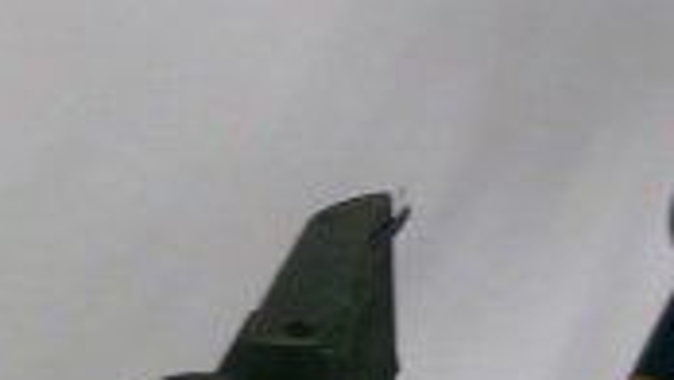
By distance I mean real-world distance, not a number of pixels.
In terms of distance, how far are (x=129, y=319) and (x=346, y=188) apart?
0.068 meters

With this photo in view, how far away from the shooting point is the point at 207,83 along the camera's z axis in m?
0.266

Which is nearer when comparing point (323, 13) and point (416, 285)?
point (416, 285)

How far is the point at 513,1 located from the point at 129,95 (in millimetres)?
124

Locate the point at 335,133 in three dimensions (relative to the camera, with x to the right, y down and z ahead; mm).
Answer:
(0, -17, 253)

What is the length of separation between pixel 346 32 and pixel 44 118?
0.094 metres

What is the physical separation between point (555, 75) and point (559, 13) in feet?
0.082

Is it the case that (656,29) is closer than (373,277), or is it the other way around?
(373,277)

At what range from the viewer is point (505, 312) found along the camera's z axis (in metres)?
0.221

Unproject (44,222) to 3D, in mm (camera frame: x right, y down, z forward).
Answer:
(-80, 9, 248)

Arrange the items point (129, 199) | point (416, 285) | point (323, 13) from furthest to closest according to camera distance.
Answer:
1. point (323, 13)
2. point (129, 199)
3. point (416, 285)

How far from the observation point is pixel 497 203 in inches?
9.33

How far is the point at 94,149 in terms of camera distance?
0.848 feet

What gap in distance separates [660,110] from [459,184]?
68 millimetres

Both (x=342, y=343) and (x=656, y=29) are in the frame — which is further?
(x=656, y=29)

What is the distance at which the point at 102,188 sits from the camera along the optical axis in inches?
9.90

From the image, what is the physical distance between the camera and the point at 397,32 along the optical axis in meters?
0.270

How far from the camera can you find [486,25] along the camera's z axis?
26.8 cm

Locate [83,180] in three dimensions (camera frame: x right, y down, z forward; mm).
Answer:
(-71, -3, 254)

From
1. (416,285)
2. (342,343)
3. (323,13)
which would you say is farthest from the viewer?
(323,13)

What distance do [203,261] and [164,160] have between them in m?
0.035

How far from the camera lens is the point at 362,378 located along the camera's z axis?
0.083 m

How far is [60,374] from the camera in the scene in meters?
0.226
